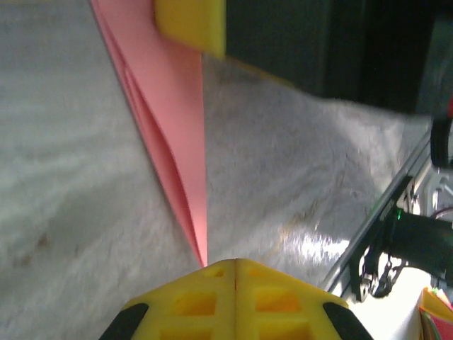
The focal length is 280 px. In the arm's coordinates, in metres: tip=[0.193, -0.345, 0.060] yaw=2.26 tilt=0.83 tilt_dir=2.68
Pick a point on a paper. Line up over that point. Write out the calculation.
Paper: pixel (159, 71)
Where the gripper would land: (161, 237)
Error right in the picture ≈ 0.000 m
Error up in the picture ≈ 0.072 m
Picture right, in the arm's axes = (cos(yaw), sin(yaw)) = (cos(2.26), sin(2.26)) = (-0.636, 0.772)
Picture up, in the arm's axes = (-sin(yaw), cos(yaw)) = (-0.772, -0.636)
Move = error right · picture right + error up · picture up = 0.000 · (-0.636, 0.772) + 0.072 · (-0.772, -0.636) = (-0.056, -0.046) m
Goal = tip + move = (0.193, -0.345) + (-0.056, -0.046) = (0.137, -0.391) m
Distance to move = √((-0.056)² + (-0.046)²) = 0.072 m
Lined up to begin with (within 0.02 m)? 0.072 ≥ 0.02, so no
